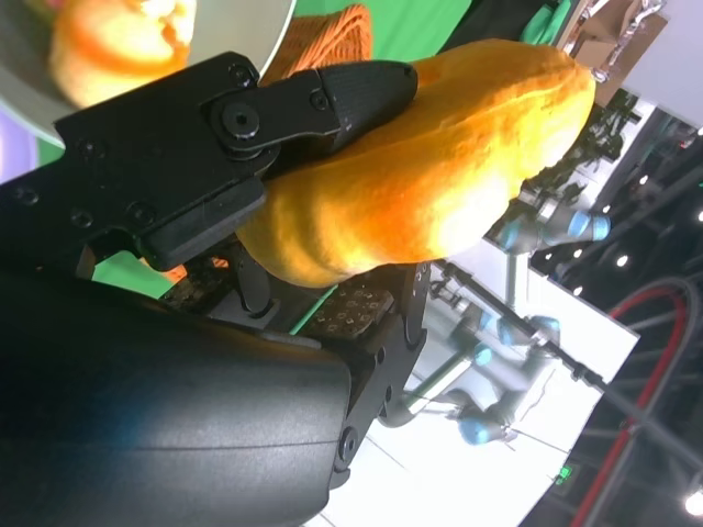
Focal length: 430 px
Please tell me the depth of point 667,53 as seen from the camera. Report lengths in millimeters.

approx. 2139 millimeters

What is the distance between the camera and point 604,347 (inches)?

approx. 76.0 inches

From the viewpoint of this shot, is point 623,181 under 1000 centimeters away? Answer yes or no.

yes

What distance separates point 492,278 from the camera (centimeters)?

approx. 195.9 centimeters

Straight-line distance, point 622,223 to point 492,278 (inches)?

approx. 179.2 inches

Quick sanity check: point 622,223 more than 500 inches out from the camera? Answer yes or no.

no

